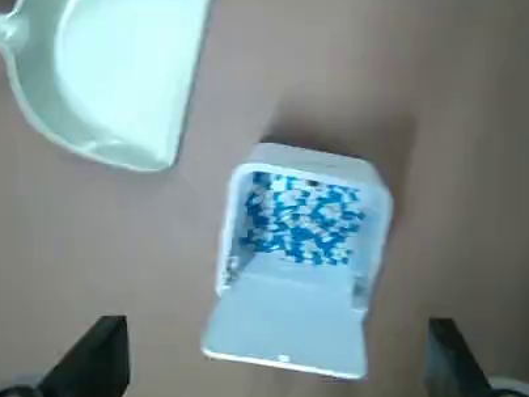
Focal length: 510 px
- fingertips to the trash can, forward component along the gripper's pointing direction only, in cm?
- 43.3 cm
